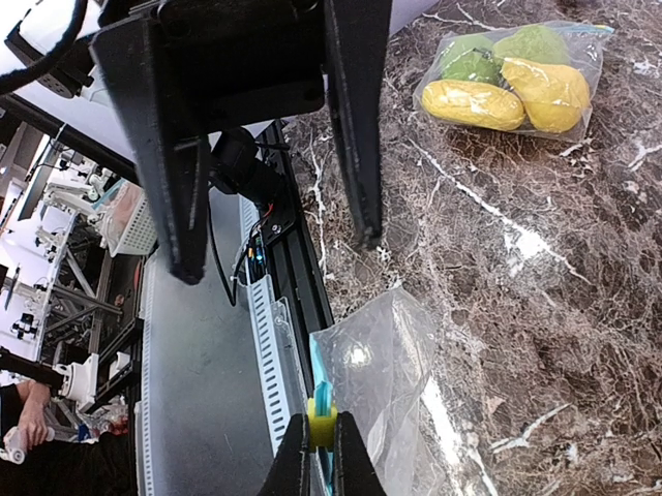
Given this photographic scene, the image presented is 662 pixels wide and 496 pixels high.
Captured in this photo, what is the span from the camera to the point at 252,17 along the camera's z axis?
0.094 meters

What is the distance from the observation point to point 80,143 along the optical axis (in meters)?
0.591

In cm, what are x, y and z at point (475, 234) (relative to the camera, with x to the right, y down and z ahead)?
(14.8, -1.4, 31.9)

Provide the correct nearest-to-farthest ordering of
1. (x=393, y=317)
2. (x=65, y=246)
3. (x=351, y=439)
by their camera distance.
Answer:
(x=351, y=439) < (x=393, y=317) < (x=65, y=246)

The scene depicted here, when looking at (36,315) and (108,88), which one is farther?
(36,315)

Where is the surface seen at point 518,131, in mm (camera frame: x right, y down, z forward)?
(203, -120, 312)

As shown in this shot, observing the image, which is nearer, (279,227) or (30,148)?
(279,227)

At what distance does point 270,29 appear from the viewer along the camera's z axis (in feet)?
0.329

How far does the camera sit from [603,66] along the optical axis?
0.270 m

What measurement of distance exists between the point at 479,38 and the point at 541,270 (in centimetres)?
24.7

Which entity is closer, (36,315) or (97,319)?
(36,315)

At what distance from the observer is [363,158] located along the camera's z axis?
3.33 inches

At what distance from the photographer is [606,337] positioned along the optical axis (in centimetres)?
20.4

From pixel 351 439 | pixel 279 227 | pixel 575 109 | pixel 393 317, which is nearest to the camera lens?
pixel 351 439

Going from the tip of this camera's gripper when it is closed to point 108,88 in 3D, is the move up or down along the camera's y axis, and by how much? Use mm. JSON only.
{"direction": "up", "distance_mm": 97}

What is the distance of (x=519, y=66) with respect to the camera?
0.880 feet

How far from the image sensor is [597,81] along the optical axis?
0.798ft

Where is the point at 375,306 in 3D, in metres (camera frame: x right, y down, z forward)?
(0.056, 0.059, 0.355)

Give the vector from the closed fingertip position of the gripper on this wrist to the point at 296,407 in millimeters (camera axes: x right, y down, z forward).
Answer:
(-28, 127, 277)

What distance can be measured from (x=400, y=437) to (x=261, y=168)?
0.416 m

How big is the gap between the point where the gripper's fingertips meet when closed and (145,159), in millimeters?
89

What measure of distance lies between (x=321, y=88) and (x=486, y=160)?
27.4cm

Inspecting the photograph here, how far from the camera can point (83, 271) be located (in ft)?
10.706

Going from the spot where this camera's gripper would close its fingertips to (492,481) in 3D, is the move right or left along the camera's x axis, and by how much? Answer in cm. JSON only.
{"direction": "right", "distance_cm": 13.5}

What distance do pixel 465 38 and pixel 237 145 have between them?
325mm

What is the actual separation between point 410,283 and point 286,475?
30.0 centimetres

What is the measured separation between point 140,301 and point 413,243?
72.6cm
